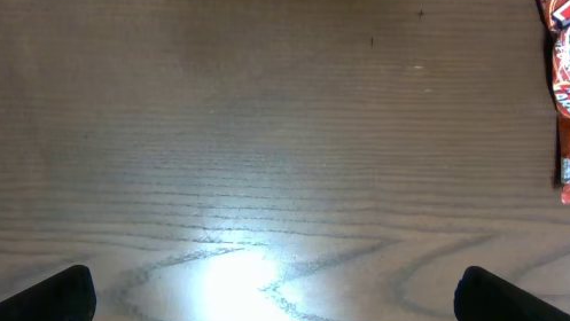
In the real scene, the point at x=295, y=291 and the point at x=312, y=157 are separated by 10.4 centimetres, point to point.
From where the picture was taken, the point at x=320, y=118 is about 25.8 centimetres away.
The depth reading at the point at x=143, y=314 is 27.1 centimetres.
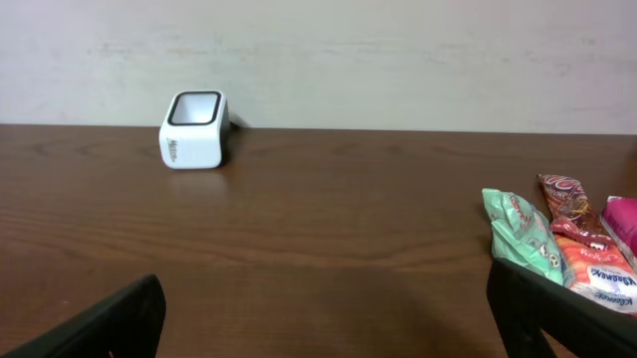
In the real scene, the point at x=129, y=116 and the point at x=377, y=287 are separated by 56.4 centimetres, point to point.
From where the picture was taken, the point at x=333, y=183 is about 45.1 centimetres away.
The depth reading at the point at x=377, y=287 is 29.9 centimetres.
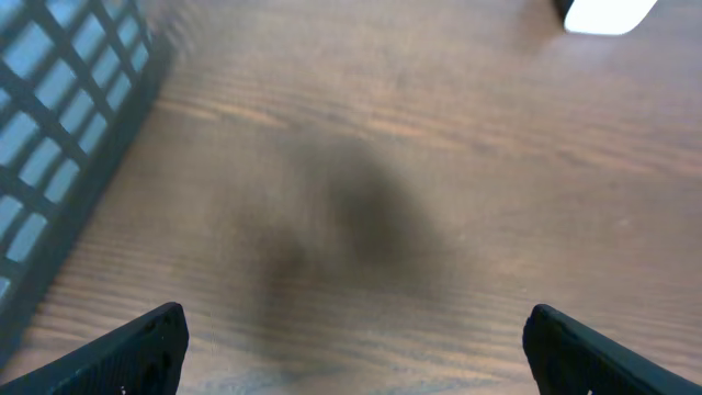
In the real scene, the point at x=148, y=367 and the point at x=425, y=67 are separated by 34.1 centimetres, point to point.
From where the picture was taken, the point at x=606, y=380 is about 6.5 centimetres away.
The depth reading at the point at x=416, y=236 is 27.4 centimetres.
